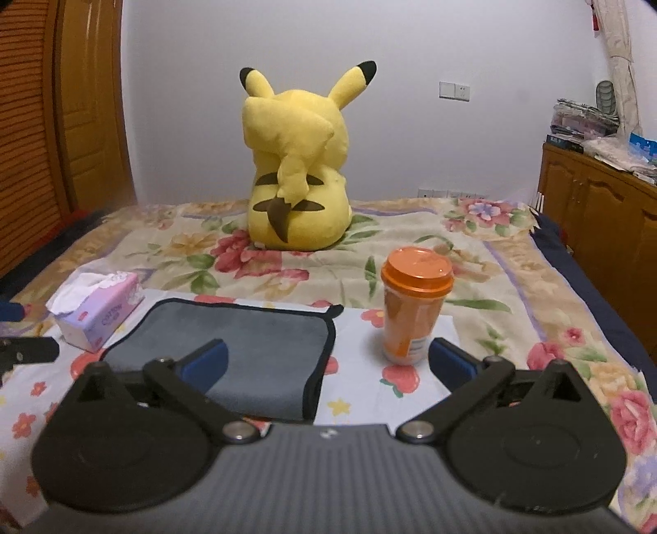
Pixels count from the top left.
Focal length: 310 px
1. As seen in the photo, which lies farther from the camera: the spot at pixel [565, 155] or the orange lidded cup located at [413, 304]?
spot at pixel [565, 155]
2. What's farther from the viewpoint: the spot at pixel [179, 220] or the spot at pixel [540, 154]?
spot at pixel [540, 154]
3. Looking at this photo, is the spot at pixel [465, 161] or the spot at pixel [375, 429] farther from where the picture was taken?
spot at pixel [465, 161]
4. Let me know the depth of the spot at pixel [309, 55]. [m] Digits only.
1.28
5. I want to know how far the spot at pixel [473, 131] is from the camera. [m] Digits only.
1.40
